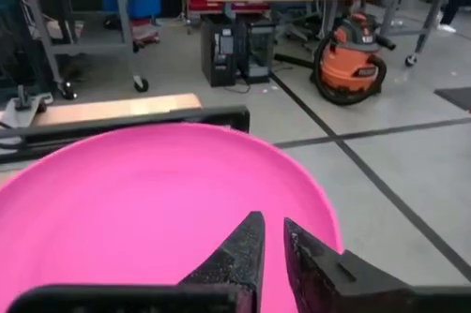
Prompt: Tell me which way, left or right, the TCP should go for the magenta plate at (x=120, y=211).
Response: Left.

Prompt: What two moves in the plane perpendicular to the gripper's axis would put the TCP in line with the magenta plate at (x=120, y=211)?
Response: Left: 3.5 in, down: 1.6 in.

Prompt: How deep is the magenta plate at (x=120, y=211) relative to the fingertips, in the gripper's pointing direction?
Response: 3.2 in.

